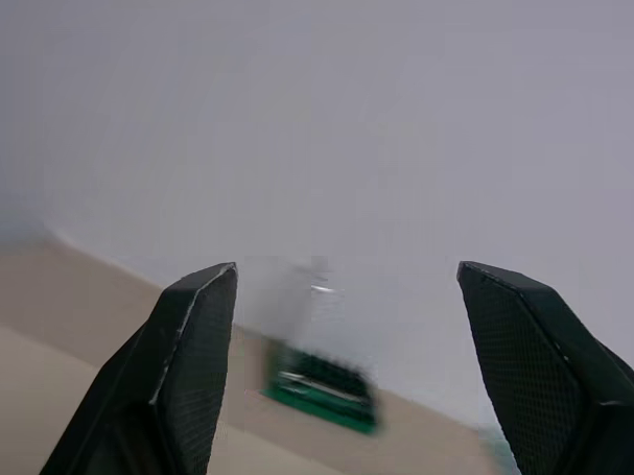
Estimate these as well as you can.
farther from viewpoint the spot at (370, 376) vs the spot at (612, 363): The spot at (370, 376)
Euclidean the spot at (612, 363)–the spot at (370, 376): 57.2 cm
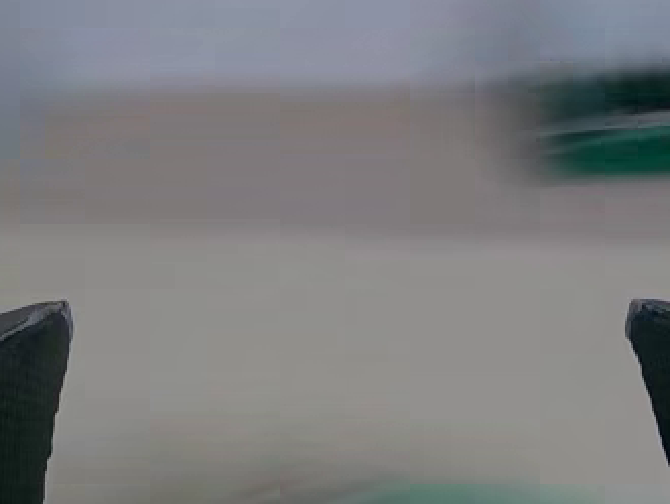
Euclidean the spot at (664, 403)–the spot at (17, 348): 7.4 cm
